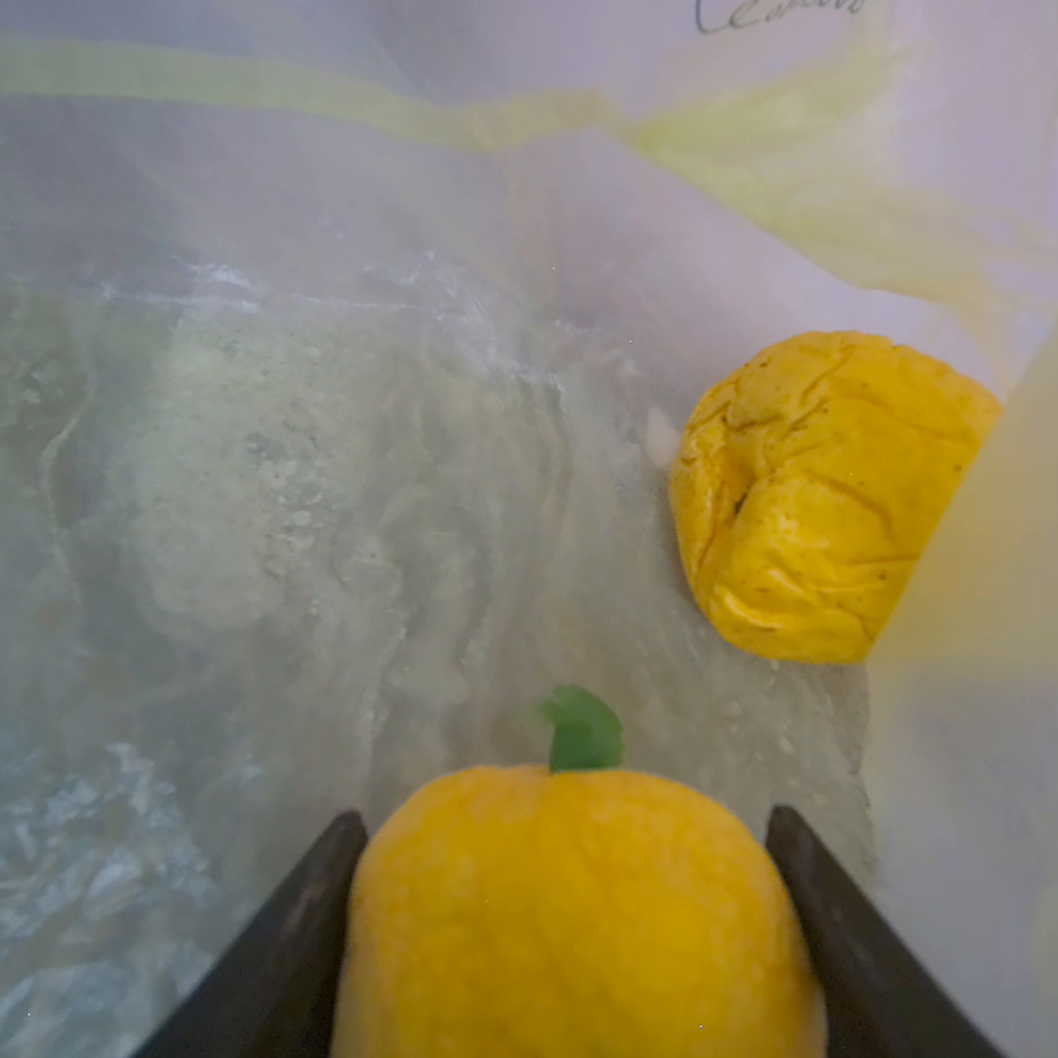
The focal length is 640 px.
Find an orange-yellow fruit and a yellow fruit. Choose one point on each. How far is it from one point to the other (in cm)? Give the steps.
Orange-yellow fruit: at (573, 919), depth ≈ 6.8 cm
Yellow fruit: at (831, 444), depth ≈ 12.4 cm
Offset across the image ≈ 7.2 cm
Depth offset = 12.4 - 6.8 = 5.6 cm
Total distance = sqrt(offset across the image^2 + depth offset^2) = sqrt(7.2^2 + 5.6^2) = 9.1 cm
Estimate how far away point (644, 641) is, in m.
0.155
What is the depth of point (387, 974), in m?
0.069
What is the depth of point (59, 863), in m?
0.103
